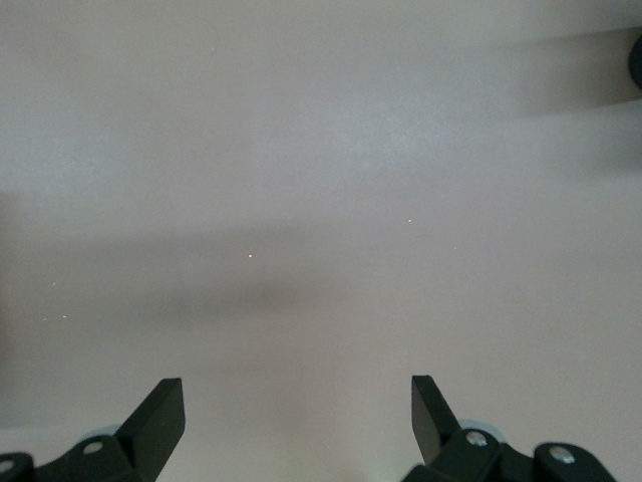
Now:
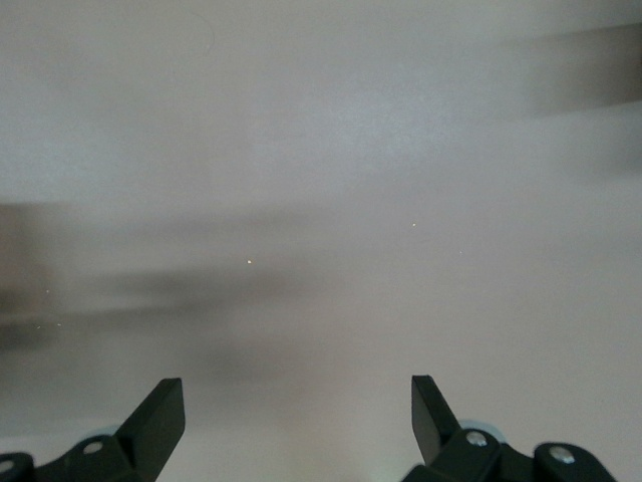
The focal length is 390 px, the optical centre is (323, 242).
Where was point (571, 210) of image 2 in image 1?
[561, 207]
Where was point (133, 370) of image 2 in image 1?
[136, 362]
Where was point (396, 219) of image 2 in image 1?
[393, 215]
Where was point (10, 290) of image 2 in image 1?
[18, 283]
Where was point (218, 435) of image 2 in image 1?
[217, 428]
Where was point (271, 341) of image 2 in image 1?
[270, 335]
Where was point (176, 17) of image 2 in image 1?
[182, 21]
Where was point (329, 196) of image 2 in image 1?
[328, 192]
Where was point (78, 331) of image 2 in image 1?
[83, 324]
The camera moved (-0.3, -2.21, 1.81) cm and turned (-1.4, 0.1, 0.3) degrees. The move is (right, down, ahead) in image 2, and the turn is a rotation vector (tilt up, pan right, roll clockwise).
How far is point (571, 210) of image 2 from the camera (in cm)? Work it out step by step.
Same point in image 1: (561, 207)
Lens distortion: small
Corrected for the turn = (561, 207) rotated by (1.4, -0.1, -0.3) degrees = (560, 196)
Shift in y = 196 - 210 = -14 px
Pixels from centre = 196 - 242 = -46 px
Depth = (focal length * move down - pixels from centre * move ahead) / shift = (390 * (-2.21) - (-46) * 1.81) / (-14) = (-861.9 - (-83.26)) / (-14) = -778.64 / (-14) = 55.6 cm
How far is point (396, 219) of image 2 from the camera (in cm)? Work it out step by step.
Same point in image 1: (393, 215)
Lens distortion: small
Corrected for the turn = (393, 215) rotated by (1.4, -0.1, -0.3) degrees = (392, 205)
Shift in y = 205 - 219 = -14 px
Pixels from centre = 205 - 242 = -37 px
Depth = (focal length * move down - pixels from centre * move ahead) / shift = (390 * (-2.21) - (-37) * 1.81) / (-14) = (-861.9 - (-66.97)) / (-14) = -794.93 / (-14) = 56.8 cm
